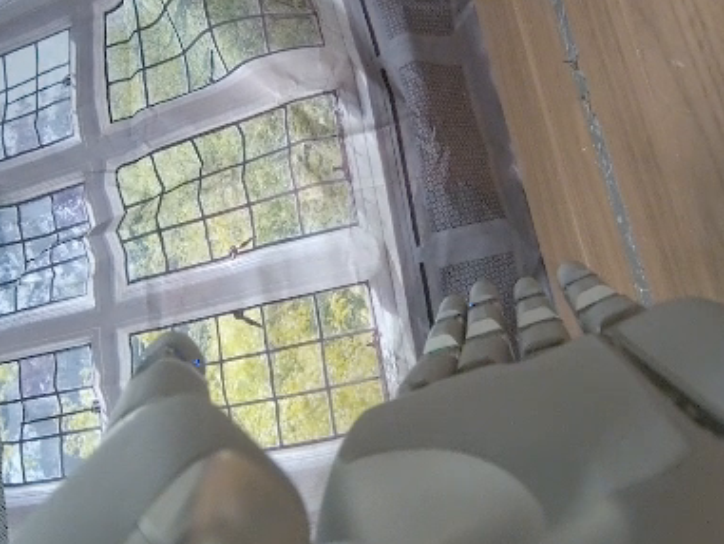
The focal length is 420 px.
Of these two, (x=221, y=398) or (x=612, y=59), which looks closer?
(x=612, y=59)

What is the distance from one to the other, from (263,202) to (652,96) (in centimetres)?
44.9

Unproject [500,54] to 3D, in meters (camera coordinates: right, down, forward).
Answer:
(0.166, -0.238, 0.485)

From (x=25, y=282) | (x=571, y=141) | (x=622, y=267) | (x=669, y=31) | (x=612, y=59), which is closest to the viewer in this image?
(x=669, y=31)

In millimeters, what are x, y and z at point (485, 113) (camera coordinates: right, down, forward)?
(166, -195, 548)

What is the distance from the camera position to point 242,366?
0.554 meters

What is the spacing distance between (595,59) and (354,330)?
368 mm

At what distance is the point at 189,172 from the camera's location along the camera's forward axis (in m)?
0.604

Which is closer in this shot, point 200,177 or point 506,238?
point 506,238

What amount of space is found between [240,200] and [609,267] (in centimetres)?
44.0

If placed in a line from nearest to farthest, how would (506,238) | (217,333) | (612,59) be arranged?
(612,59) < (506,238) < (217,333)

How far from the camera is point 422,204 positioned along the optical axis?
0.516m

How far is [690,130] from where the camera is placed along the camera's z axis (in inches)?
6.84

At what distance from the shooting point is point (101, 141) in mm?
661

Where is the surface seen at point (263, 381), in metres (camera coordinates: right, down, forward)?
(-0.120, 0.125, 0.544)

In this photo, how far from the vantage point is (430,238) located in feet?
1.682

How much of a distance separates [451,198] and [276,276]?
0.779ft

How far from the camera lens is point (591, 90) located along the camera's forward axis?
0.264 m

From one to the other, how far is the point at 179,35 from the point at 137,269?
0.301 meters

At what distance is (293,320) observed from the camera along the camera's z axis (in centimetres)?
54.1

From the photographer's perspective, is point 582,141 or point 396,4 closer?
point 582,141

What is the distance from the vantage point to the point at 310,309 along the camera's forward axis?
21.16 inches

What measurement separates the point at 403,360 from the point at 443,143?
0.831 feet
